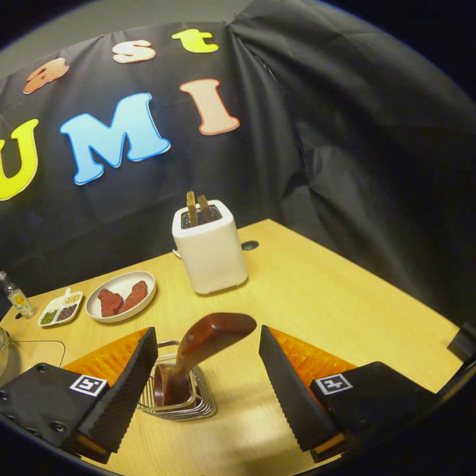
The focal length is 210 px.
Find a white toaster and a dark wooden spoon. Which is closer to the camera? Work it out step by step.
White toaster: pixel (207, 242), depth ≈ 36.8 cm
Dark wooden spoon: pixel (169, 389), depth ≈ 13.8 cm
Compare the depths: 13.8 < 36.8
Answer: dark wooden spoon
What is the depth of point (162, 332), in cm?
34.5
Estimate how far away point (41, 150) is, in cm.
52.3
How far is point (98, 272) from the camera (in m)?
0.73
